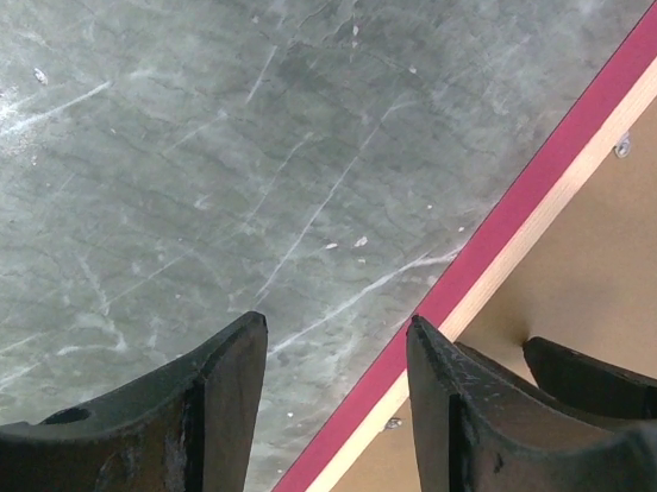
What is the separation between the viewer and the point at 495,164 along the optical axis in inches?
8.69

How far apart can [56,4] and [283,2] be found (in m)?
0.064

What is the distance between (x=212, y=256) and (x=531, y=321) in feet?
0.559

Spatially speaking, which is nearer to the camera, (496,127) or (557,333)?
(496,127)

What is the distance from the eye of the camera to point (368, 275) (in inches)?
9.02

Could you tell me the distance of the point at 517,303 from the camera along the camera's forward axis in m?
0.256

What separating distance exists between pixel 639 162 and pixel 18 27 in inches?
9.67

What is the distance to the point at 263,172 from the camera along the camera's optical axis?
0.621ft

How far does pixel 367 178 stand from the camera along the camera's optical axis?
204mm

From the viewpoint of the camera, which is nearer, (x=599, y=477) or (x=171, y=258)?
(x=599, y=477)

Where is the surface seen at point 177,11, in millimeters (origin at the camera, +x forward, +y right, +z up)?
(155, -44, 69)

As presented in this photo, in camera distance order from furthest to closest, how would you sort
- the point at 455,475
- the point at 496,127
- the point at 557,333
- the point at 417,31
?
the point at 557,333 > the point at 496,127 > the point at 417,31 > the point at 455,475

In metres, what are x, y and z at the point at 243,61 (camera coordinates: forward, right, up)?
(0.168, -0.027, 0.059)

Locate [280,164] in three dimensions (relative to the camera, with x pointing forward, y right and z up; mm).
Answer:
(190, -17, 30)

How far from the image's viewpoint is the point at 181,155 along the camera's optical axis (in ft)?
0.582

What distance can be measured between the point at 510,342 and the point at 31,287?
0.223m

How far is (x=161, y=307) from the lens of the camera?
0.205 m

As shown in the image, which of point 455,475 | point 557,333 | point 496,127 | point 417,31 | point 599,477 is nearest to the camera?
point 599,477

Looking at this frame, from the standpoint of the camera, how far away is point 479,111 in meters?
0.204

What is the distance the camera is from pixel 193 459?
0.083 metres

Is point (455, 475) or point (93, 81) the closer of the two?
point (455, 475)

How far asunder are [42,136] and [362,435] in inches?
7.67
